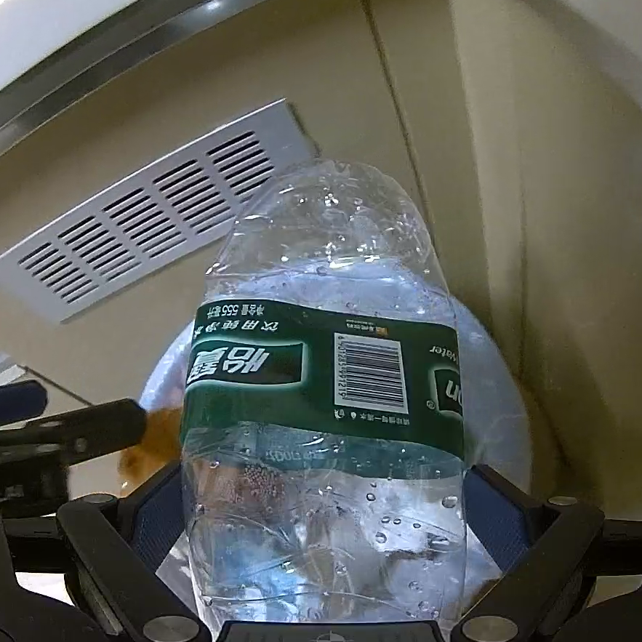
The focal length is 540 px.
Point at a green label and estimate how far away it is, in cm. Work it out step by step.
Position in the image: (264, 362)
Edge pixels: (189, 365), (460, 386)
Span in the image = √((460 - 189)² + (386 - 365)²) = 272 px
Real span ≈ 7.6 cm
Depth = focal length × real span / span in the image = 540 × 7.6 / 272 = 15.1 cm
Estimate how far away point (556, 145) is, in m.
0.211
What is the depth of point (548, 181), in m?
0.243
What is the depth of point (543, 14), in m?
0.159
